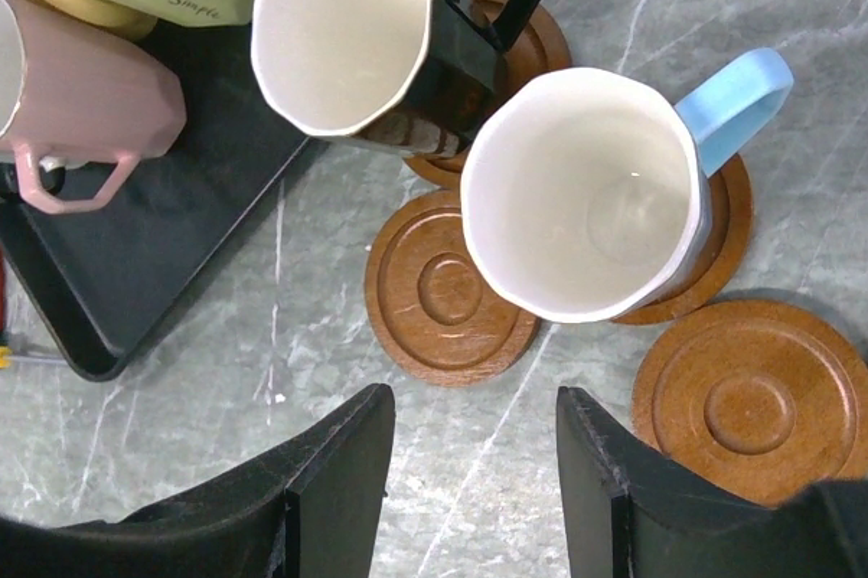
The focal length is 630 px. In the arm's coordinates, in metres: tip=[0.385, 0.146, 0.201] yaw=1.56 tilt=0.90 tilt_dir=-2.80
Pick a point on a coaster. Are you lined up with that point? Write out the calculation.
Coaster: at (753, 394)
Going straight down, the gripper lands at: (639, 341)
Offset right in the image ≈ 0.055 m
Offset up in the image ≈ -0.023 m
Image right, in the arm's axes = (cos(yaw), sin(yaw)) = (cos(1.56), sin(1.56)) = (0.011, 1.000)
Image up, in the arm's axes = (-sin(yaw), cos(yaw)) = (-1.000, 0.011)
Move = offset right * image right + offset up * image up = 0.055 * (0.011, 1.000) + (-0.023) * (-1.000, 0.011) = (0.024, 0.055) m
Goal = tip + move = (0.385, 0.146) + (0.024, 0.055) = (0.409, 0.201) m
Length of the move = sqrt(0.024^2 + 0.055^2) = 0.060 m
Lined up (within 0.02 m)? 0.060 >= 0.02, so no
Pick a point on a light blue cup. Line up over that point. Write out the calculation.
Light blue cup: at (596, 157)
Going straight down, the gripper lands at: (639, 341)
Offset right in the image ≈ -0.007 m
Offset up in the image ≈ 0.082 m
Image right, in the arm's axes = (cos(yaw), sin(yaw)) = (cos(1.56), sin(1.56)) = (0.011, 1.000)
Image up, in the arm's axes = (-sin(yaw), cos(yaw)) = (-1.000, 0.011)
Move = offset right * image right + offset up * image up = -0.007 * (0.011, 1.000) + 0.082 * (-1.000, 0.011) = (-0.082, -0.006) m
Goal = tip + move = (0.385, 0.146) + (-0.082, -0.006) = (0.303, 0.140) m
Length of the move = sqrt((-0.082)^2 + (-0.006)^2) = 0.082 m
Already lined up (within 0.02 m)? 0.082 >= 0.02, so no
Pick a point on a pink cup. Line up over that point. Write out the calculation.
Pink cup: at (52, 91)
Going straight down, the gripper lands at: (639, 341)
Offset right in the image ≈ -0.292 m
Offset up in the image ≈ 0.135 m
Image right, in the arm's axes = (cos(yaw), sin(yaw)) = (cos(1.56), sin(1.56)) = (0.011, 1.000)
Image up, in the arm's axes = (-sin(yaw), cos(yaw)) = (-1.000, 0.011)
Move = offset right * image right + offset up * image up = -0.292 * (0.011, 1.000) + 0.135 * (-1.000, 0.011) = (-0.138, -0.291) m
Goal = tip + move = (0.385, 0.146) + (-0.138, -0.291) = (0.247, -0.145) m
Length of the move = sqrt((-0.138)^2 + (-0.291)^2) = 0.322 m
Already lined up (within 0.02 m)? 0.322 >= 0.02, so no
